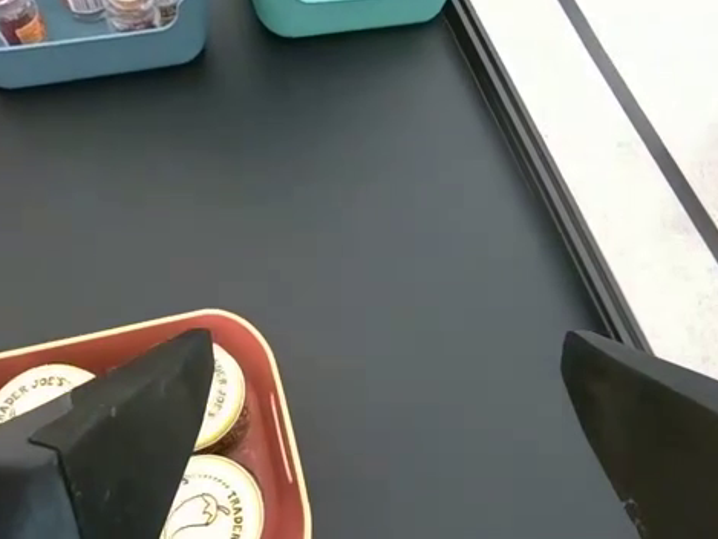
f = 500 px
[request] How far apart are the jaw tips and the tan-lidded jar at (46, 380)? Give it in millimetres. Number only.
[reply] 176
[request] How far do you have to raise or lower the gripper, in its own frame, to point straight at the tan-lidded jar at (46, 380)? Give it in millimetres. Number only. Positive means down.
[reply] 65
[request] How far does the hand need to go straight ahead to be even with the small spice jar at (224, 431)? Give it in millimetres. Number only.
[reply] 82
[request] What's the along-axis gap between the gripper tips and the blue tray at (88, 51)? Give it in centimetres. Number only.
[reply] 30.8
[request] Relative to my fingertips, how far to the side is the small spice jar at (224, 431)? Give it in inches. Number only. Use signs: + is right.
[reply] -2.5
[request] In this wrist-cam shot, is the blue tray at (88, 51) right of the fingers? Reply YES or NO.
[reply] NO
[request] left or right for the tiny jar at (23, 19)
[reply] left
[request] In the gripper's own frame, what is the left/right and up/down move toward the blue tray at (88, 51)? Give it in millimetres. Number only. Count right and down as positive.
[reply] [-204, -77]
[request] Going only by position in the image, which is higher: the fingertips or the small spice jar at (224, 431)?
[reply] the fingertips
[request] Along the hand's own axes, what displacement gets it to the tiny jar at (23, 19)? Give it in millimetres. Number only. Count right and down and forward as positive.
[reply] [-257, -101, 322]
